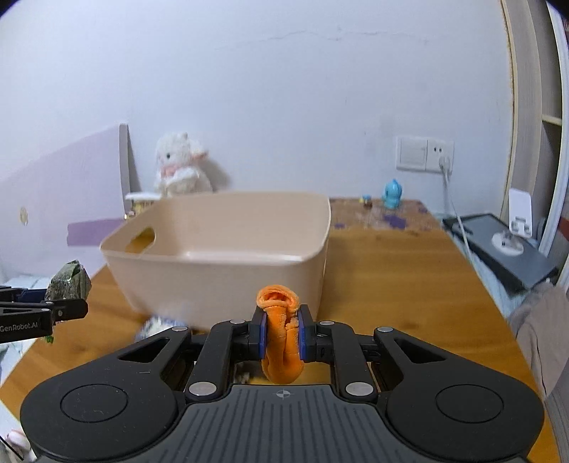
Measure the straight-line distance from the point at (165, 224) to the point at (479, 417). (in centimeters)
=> 48.6 cm.
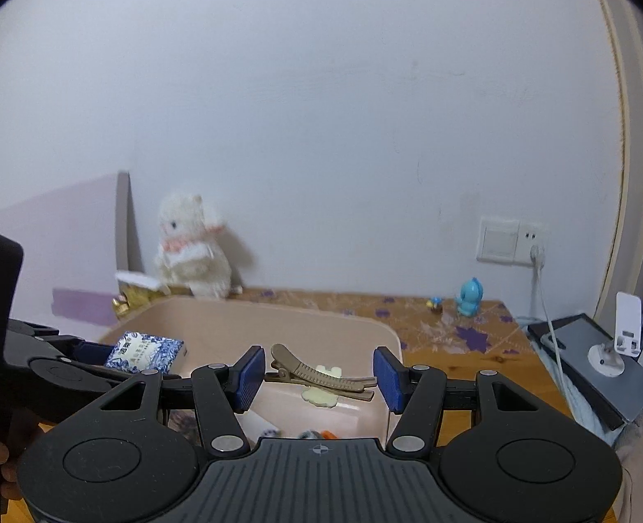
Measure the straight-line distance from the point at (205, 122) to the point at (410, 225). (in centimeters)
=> 46.6 cm.
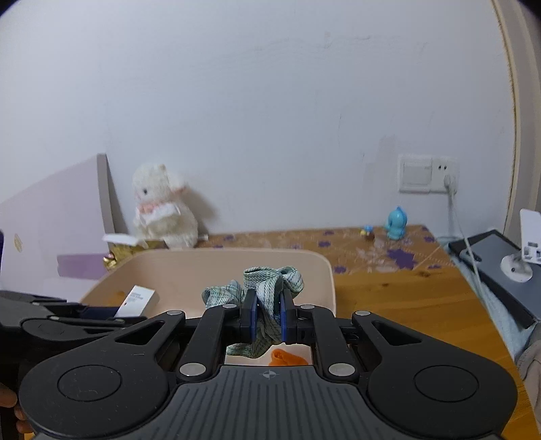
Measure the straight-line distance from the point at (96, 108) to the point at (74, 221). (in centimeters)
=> 36.3 cm.
